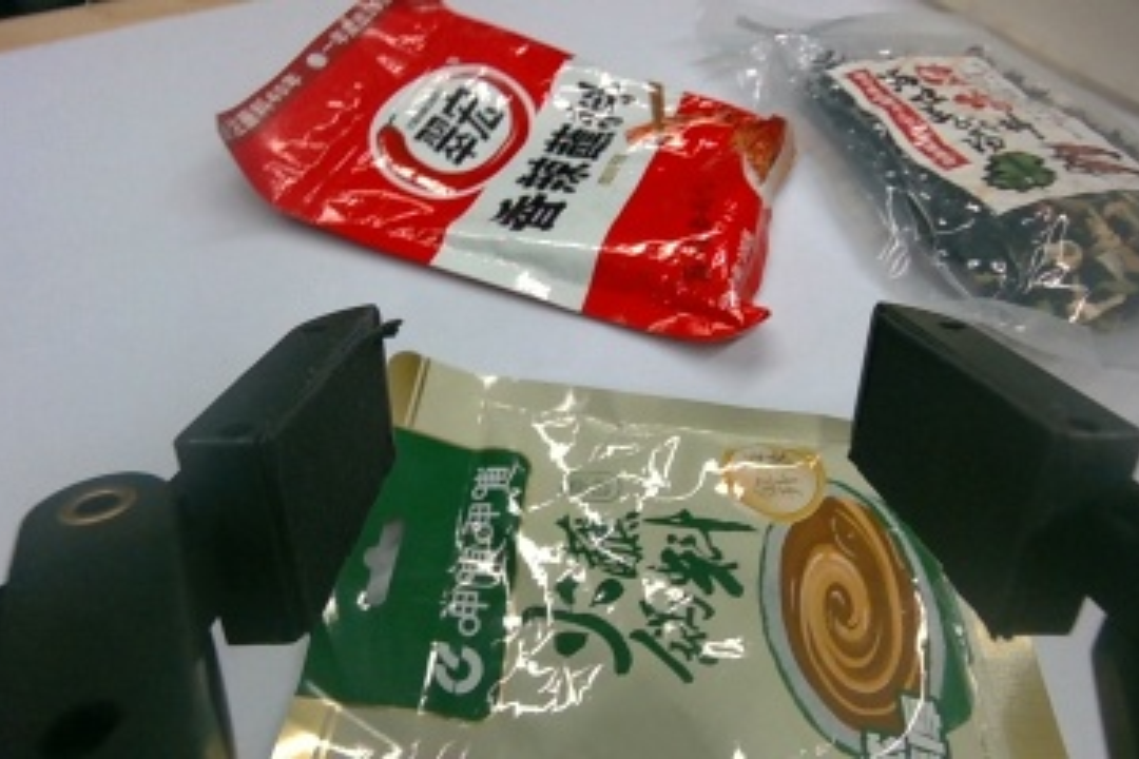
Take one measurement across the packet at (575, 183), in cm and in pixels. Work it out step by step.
True size ≈ 20.9 cm
Endpoints: (274, 81), (763, 247)
Apparent size = √((763 - 274)² + (247 - 81)²) = 516 px
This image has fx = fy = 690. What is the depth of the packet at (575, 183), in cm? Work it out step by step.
Distance from the camera = focal length × true size / apparent size = 690 × 20.9 / 516 = 27.9 cm
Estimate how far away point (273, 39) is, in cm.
34.3
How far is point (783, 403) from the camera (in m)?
0.23
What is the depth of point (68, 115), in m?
0.29
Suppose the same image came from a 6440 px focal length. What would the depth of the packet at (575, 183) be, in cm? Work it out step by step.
Distance from the camera = focal length × true size / apparent size = 6440 × 20.9 / 516 = 260.8 cm
